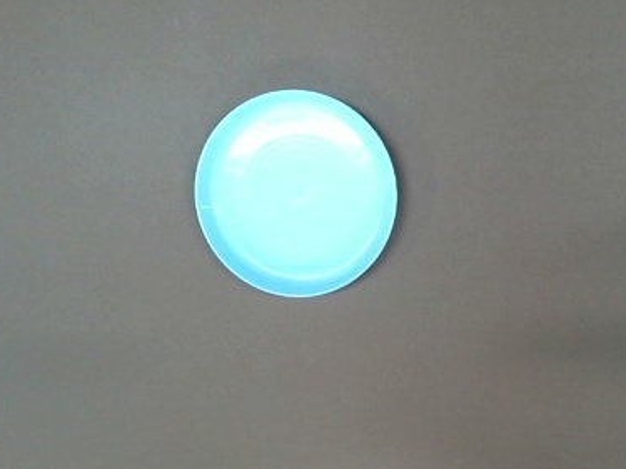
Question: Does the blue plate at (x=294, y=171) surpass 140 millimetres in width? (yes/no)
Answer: Yes

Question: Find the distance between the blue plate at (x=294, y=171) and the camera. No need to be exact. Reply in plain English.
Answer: From where the picture was taken, the blue plate at (x=294, y=171) is about 593 millimetres away.

